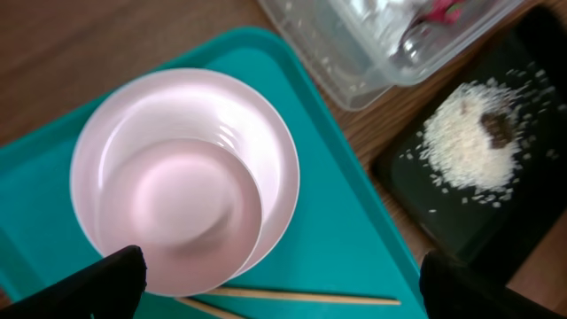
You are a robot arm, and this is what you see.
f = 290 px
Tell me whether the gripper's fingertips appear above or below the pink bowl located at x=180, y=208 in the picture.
below
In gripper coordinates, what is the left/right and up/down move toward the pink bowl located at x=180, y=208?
left 9 cm; down 8 cm
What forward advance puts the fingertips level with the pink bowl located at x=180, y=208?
14 cm
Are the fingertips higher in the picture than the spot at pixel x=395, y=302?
yes
